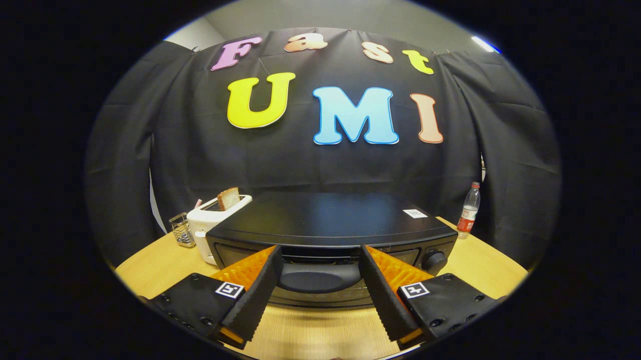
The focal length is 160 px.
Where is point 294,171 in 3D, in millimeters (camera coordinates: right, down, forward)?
(-110, -47, 578)

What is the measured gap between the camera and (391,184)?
61.2 cm

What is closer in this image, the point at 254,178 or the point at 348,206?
the point at 348,206

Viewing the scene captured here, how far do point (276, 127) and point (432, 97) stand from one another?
0.770 m

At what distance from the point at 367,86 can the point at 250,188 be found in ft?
2.232

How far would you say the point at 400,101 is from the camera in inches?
22.10

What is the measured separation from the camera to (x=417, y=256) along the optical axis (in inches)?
5.75

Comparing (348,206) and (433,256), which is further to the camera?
(348,206)

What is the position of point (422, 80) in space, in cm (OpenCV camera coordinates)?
(51.3, -61.6, 54.6)

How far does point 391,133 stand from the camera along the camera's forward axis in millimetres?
578

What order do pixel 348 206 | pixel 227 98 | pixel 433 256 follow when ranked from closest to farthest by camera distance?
pixel 433 256, pixel 348 206, pixel 227 98

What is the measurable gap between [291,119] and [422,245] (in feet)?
1.915

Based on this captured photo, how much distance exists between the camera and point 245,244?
142 mm

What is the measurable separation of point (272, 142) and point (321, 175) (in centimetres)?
22.8

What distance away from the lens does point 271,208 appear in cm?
24.7

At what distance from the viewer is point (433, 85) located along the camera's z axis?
1.810 feet

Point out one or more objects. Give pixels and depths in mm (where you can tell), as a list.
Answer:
- control knob (433, 260): 137 mm
- small wire basket (181, 230)
- red label (466, 225)
- black toaster oven (331, 217): 215 mm
- white toaster (210, 222): 240 mm
- wooden table (320, 329)

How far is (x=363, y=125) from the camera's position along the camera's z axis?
1.866 feet
